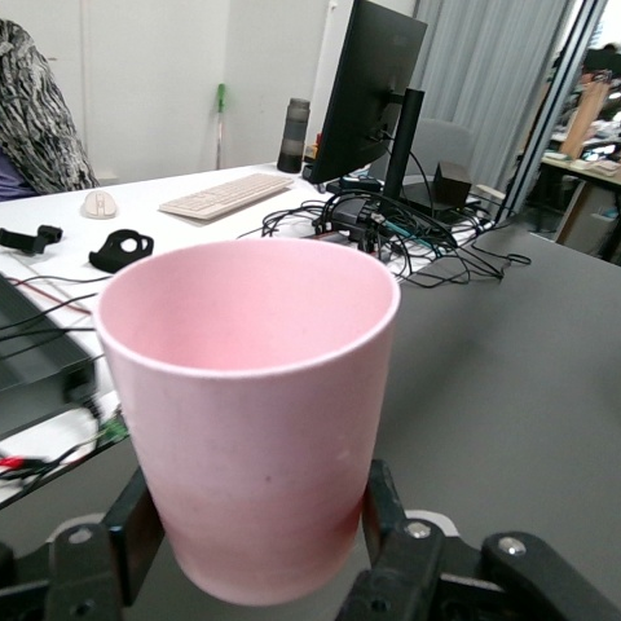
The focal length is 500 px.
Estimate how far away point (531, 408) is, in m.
0.700
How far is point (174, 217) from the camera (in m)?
1.092
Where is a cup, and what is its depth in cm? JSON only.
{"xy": [247, 346], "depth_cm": 16.0}
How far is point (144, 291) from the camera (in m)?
0.133
